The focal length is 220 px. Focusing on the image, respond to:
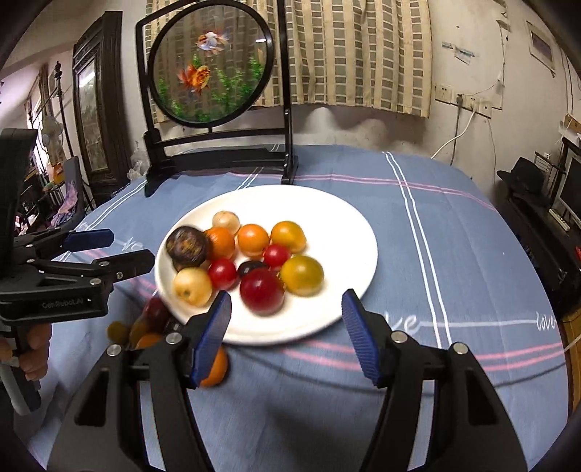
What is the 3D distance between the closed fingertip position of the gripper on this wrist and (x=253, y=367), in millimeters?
84

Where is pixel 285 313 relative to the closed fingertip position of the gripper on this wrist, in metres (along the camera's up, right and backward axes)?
(-0.036, -0.003, -0.072)

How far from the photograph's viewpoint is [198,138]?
0.427 meters

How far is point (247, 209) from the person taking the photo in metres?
0.334

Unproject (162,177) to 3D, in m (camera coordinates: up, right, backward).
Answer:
(0.154, -0.320, -0.494)

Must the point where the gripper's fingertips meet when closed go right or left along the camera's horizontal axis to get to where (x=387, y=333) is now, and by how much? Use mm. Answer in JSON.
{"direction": "right", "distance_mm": 40}

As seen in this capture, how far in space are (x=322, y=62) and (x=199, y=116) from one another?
2.233ft

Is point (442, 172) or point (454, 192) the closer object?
point (454, 192)

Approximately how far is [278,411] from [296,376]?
0.112ft

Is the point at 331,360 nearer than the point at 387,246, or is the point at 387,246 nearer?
the point at 331,360

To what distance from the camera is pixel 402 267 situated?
232 millimetres

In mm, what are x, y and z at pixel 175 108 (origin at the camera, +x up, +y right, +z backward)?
(287, -250, -391)

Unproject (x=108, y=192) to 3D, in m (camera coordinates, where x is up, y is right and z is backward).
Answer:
(0.333, -1.344, -1.254)

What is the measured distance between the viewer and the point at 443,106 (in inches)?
27.63

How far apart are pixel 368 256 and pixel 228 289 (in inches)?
5.96

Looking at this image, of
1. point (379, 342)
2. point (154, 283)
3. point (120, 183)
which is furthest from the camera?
point (120, 183)

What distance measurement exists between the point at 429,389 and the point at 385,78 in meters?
0.909

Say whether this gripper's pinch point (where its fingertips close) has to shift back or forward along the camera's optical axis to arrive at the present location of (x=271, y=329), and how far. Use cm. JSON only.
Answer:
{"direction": "forward", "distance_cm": 5.7}

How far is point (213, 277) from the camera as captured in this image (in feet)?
0.692

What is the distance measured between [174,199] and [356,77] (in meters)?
0.833

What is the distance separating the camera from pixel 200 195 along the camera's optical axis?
1.311 feet

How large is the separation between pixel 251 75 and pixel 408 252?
400mm

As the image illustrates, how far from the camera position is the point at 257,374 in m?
0.156

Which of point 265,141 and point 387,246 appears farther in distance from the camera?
point 265,141

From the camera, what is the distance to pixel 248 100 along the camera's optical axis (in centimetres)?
36.6

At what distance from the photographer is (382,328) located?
8.2 cm

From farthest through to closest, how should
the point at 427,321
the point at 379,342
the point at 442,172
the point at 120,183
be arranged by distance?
the point at 120,183 → the point at 442,172 → the point at 427,321 → the point at 379,342
